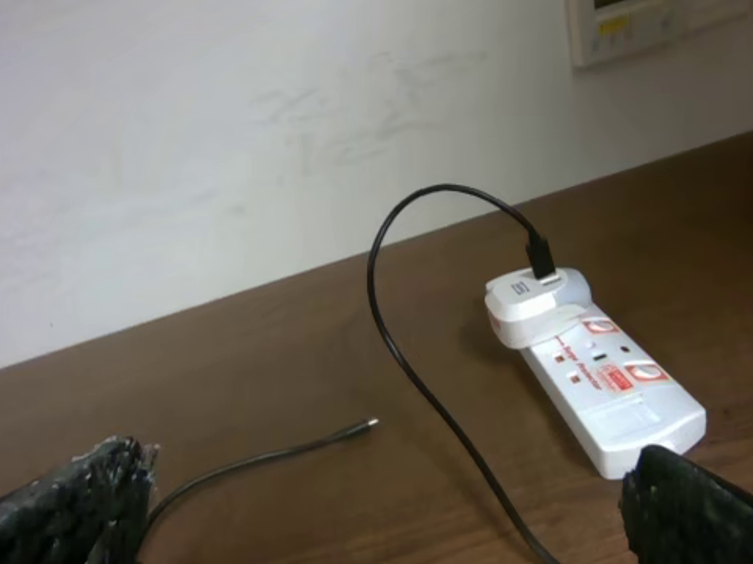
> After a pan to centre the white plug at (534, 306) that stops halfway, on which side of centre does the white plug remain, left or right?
Right
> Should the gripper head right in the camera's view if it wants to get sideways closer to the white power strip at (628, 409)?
Yes
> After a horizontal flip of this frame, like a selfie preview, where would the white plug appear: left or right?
Left
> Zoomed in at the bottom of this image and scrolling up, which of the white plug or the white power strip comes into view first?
The white power strip
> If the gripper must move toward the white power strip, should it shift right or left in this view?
Right
